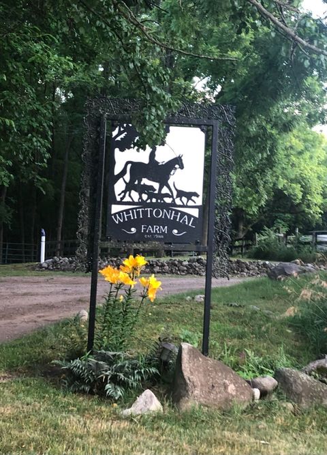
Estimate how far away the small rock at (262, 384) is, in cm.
407.8
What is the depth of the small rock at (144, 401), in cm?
348.8
